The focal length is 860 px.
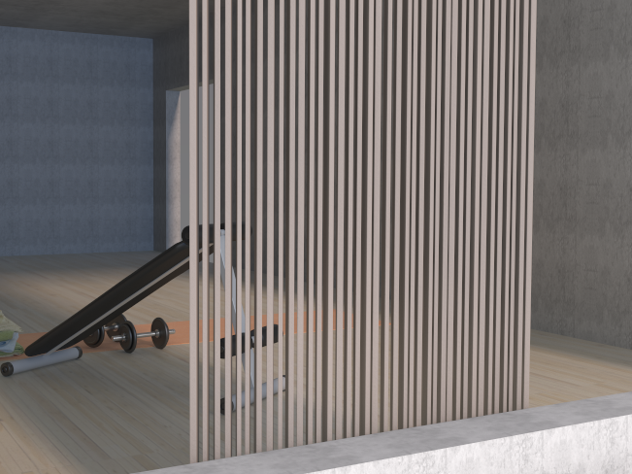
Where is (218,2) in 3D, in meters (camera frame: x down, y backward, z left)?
(-0.56, -2.03, 0.23)

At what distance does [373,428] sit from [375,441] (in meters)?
0.10

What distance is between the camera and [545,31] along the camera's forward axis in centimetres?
537

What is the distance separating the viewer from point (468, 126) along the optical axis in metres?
2.46

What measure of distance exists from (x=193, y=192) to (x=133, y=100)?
934 centimetres

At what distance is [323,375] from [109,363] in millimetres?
2311

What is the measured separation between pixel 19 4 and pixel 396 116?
760 cm

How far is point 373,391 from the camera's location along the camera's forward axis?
234 centimetres

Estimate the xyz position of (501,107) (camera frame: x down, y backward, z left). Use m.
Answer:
(-0.37, -2.52, -0.53)

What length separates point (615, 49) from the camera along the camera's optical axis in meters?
4.93

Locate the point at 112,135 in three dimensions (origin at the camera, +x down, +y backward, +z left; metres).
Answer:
(-1.30, -10.86, 2.61)

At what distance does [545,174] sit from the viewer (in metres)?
5.41

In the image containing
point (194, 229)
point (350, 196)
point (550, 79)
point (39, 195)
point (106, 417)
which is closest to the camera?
point (194, 229)

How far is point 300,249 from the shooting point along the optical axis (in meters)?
2.19

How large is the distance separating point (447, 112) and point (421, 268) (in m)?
0.44

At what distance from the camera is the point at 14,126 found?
10213 mm

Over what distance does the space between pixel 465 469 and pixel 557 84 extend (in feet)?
11.7

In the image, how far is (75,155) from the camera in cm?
1063

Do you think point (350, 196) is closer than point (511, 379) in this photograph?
Yes

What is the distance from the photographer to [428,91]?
7.89 ft

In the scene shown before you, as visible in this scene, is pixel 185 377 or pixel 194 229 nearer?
pixel 194 229

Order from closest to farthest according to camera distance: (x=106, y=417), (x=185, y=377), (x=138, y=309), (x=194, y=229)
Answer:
(x=194, y=229) < (x=106, y=417) < (x=185, y=377) < (x=138, y=309)

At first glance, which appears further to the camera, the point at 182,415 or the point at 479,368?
the point at 182,415
